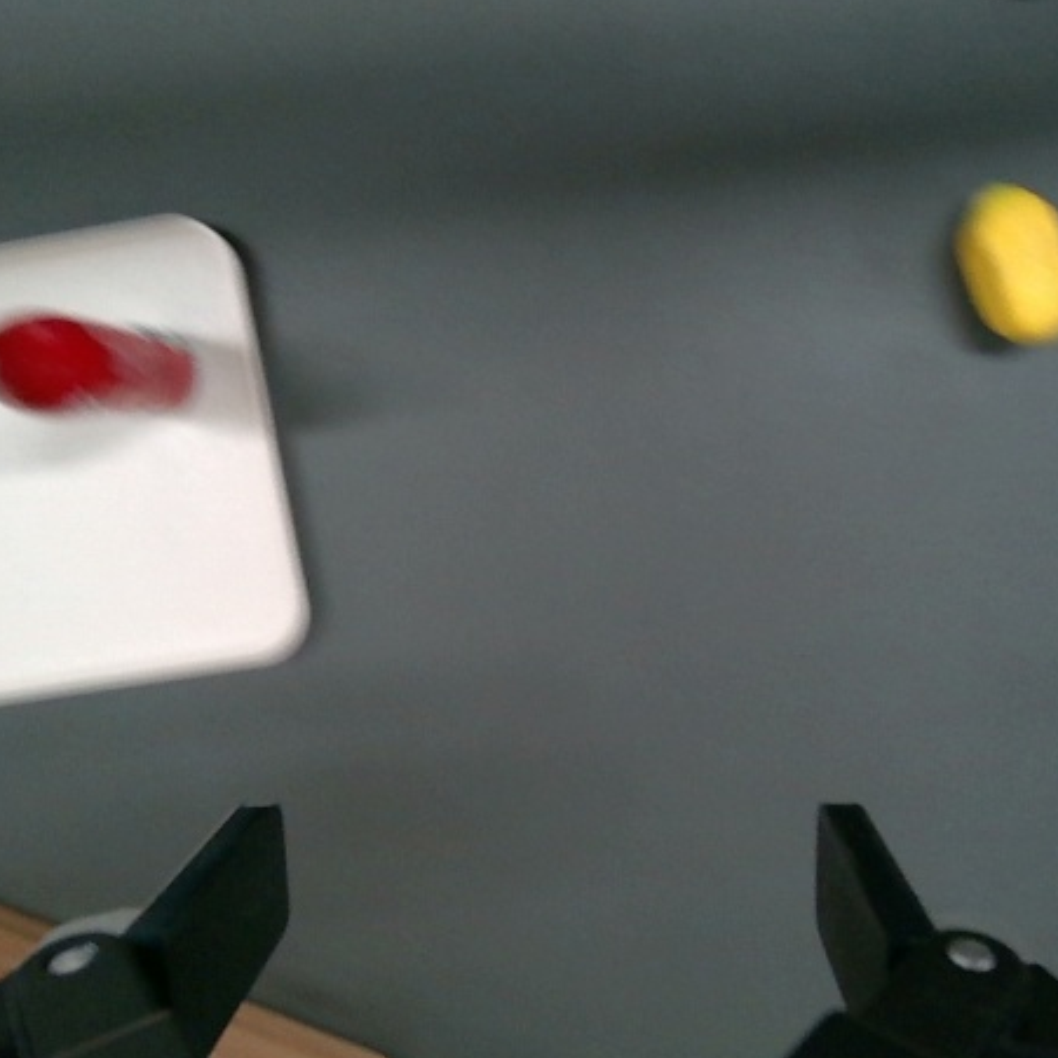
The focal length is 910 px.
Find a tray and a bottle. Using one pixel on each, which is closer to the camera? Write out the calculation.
Tray: pixel (73, 582), depth ≈ 54.7 cm
Bottle: pixel (48, 364), depth ≈ 39.9 cm
Depths: 39.9 < 54.7
Closer to the camera: bottle
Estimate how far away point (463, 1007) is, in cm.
56.7
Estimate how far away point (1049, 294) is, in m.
0.465
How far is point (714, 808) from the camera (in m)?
0.551
